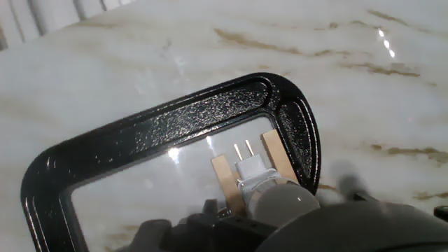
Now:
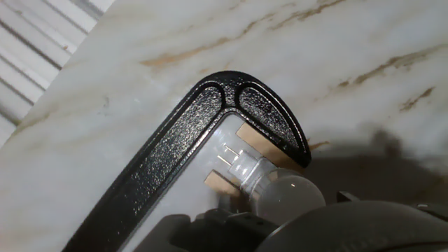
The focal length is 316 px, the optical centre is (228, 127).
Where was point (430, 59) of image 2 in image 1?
out of view
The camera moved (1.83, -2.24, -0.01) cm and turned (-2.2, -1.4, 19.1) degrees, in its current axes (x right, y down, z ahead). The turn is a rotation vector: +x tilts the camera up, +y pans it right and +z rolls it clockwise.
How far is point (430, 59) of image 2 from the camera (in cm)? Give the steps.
Match in image 1: out of view, so can't triangulate
Depth ≈ 33.8 cm
